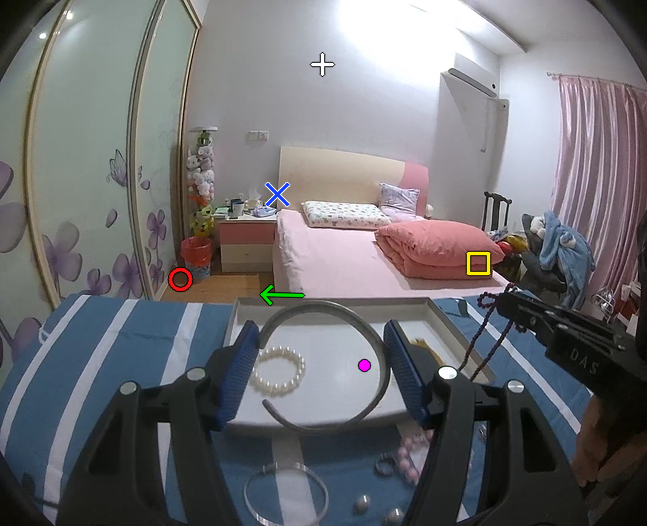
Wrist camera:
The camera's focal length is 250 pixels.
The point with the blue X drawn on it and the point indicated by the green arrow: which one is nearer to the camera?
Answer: the point indicated by the green arrow
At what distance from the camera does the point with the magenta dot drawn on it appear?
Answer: around 0.30 meters
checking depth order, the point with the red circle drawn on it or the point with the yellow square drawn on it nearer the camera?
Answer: the point with the yellow square drawn on it
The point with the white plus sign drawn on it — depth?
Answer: around 1.69 meters
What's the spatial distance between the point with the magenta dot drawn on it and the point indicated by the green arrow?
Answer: around 1.53 meters
